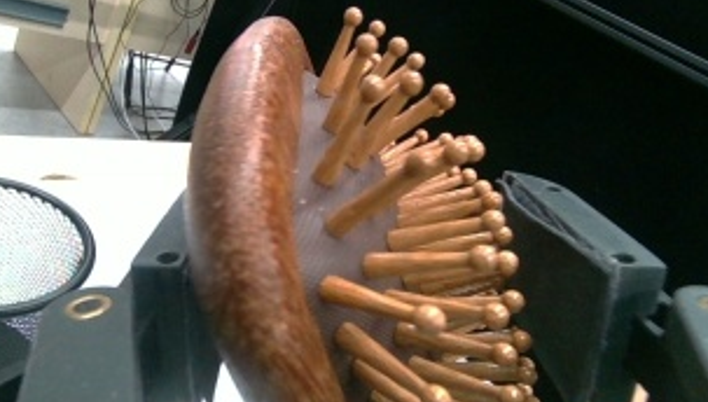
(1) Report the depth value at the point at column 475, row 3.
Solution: 121.3 centimeters.
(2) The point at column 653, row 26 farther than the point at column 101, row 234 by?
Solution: 62.4 centimeters.
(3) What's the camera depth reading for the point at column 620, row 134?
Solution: 107.4 centimeters.
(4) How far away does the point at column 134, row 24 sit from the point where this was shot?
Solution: 146.9 centimeters.
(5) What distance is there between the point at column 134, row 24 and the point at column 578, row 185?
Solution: 129.8 centimeters.
